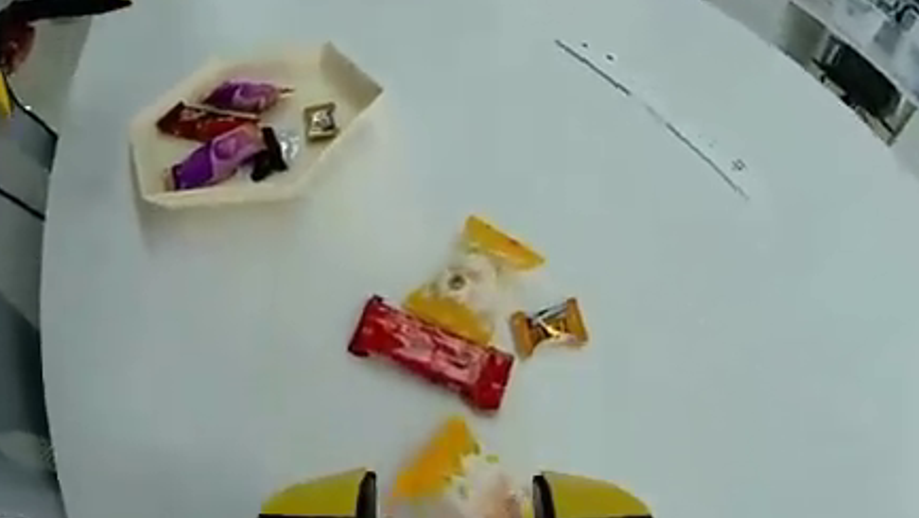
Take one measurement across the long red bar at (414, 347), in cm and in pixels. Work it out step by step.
Actual size ≈ 8.4 cm
Edge pixels: (357, 322), (505, 387)
Apparent size = √((505 - 357)² + (387 - 322)²) = 162 px
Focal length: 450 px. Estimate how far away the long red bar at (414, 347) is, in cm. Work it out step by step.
Distance = focal length × actual size / apparent size = 450 × 8.4 / 162 = 23.3 cm
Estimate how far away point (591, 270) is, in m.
0.284
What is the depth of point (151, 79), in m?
0.383
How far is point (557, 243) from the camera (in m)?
0.294
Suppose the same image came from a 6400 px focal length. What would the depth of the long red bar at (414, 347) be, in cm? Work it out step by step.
Distance = focal length × actual size / apparent size = 6400 × 8.4 / 162 = 331.9 cm
